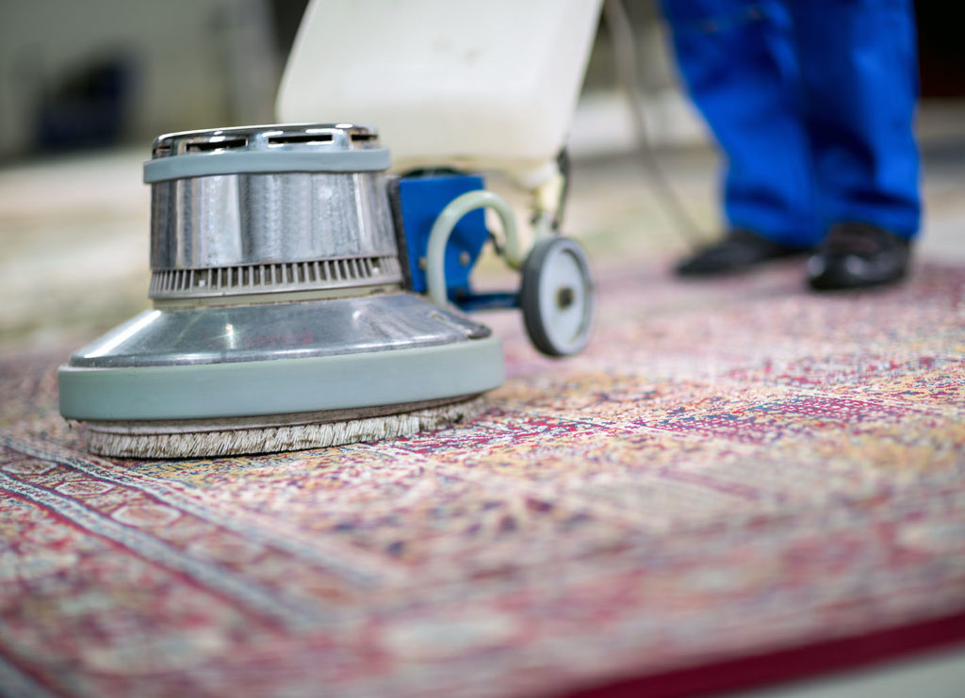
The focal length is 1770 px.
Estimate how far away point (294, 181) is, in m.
1.766
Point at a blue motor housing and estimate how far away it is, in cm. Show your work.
Pixel: (419, 222)
Opposite edges: (426, 176), (455, 301)
Size in the image = √((455 - 426)² + (301 - 176)²) = 128 px
True size ≈ 13.9 cm
Depth = focal length × true size / size in the image = 1770 × 13.9 / 128 = 192.2 cm
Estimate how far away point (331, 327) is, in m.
1.750
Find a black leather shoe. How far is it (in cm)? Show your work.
Pixel: (734, 254)
Opposite edges: (677, 266), (808, 248)
Size in the image = √((808 - 677)² + (266 - 248)²) = 132 px
True size ≈ 22.2 cm
Depth = focal length × true size / size in the image = 1770 × 22.2 / 132 = 297.7 cm
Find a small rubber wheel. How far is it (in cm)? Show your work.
Pixel: (558, 296)
Opposite edges: (555, 235), (561, 356)
Size in the image = √((561 - 555)² + (356 - 235)²) = 121 px
True size ≈ 13.3 cm
Depth = focal length × true size / size in the image = 1770 × 13.3 / 121 = 194.6 cm
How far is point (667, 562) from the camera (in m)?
1.324
